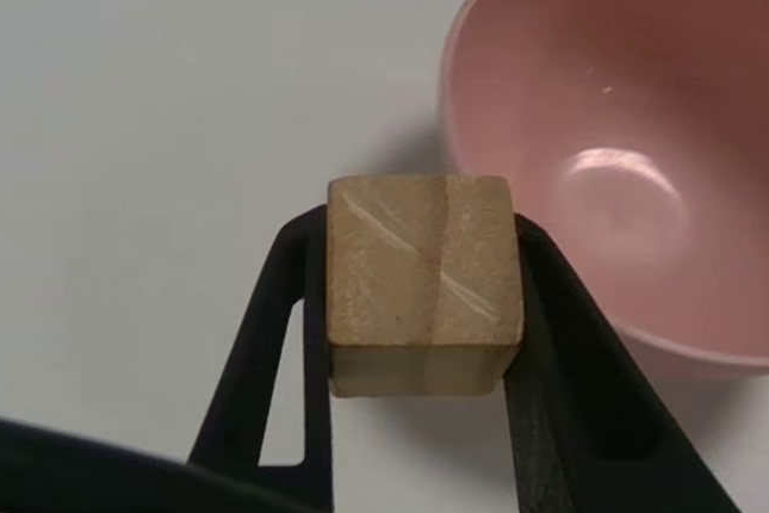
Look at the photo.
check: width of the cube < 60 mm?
Yes
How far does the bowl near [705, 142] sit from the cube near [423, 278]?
196 mm
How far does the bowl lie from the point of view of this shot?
276 mm
